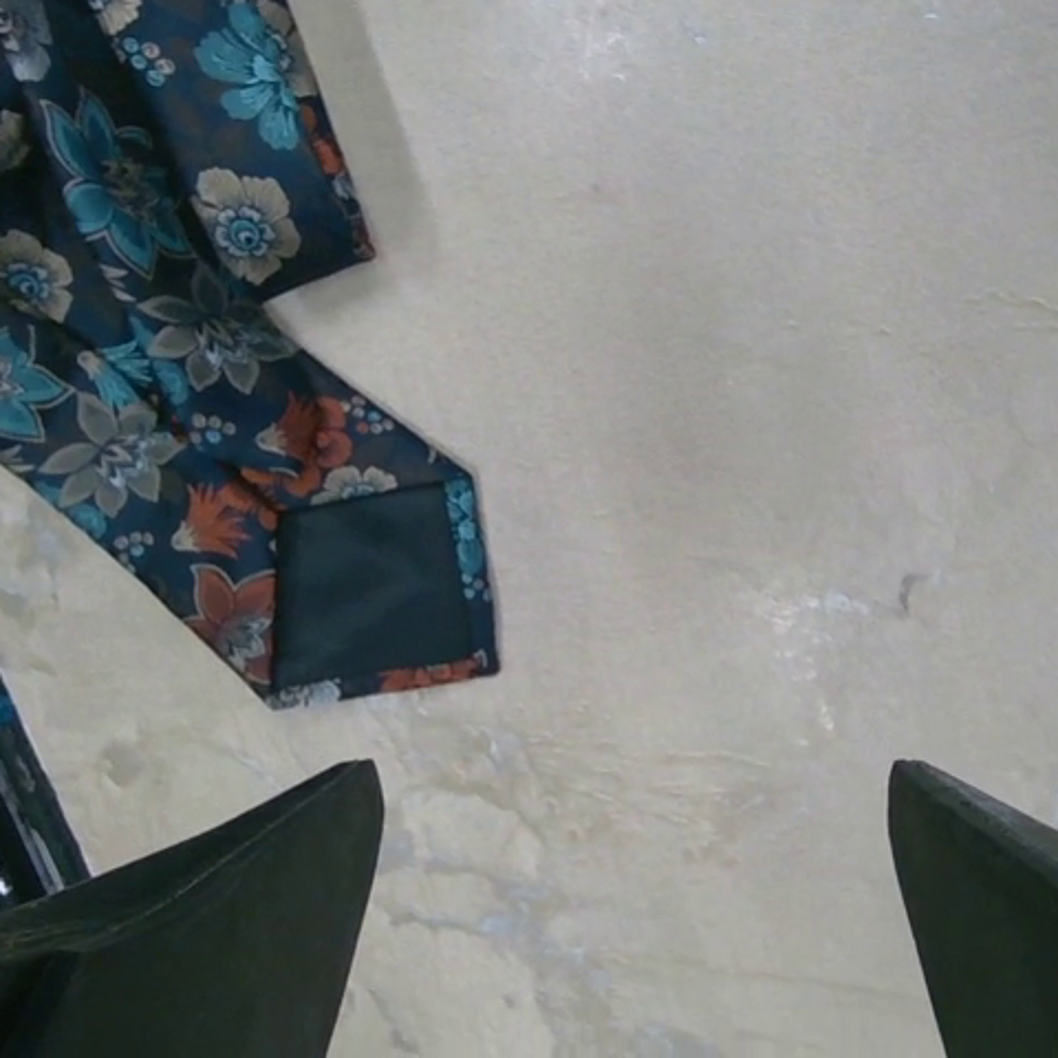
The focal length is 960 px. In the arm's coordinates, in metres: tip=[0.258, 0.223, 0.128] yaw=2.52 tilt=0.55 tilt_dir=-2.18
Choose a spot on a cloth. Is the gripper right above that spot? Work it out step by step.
Cloth: pixel (102, 181)
Going straight down, the gripper lands at: (635, 589)
Gap right in the image ≈ -0.122 m
Gap up in the image ≈ 0.103 m
Image right, in the arm's axes = (cos(yaw), sin(yaw)) = (cos(2.52), sin(2.52)) = (-0.813, 0.582)
Image up, in the arm's axes = (-sin(yaw), cos(yaw)) = (-0.582, -0.813)
Move = gap right * image right + gap up * image up = -0.122 * (-0.813, 0.582) + 0.103 * (-0.582, -0.813) = (0.039, -0.155) m
New position = tip + move = (0.258, 0.223) + (0.039, -0.155) = (0.297, 0.068) m
Length of the move = sqrt(0.039^2 + (-0.155)^2) = 0.160 m
Lined up (within 0.02 m)? 0.160 >= 0.02, so no
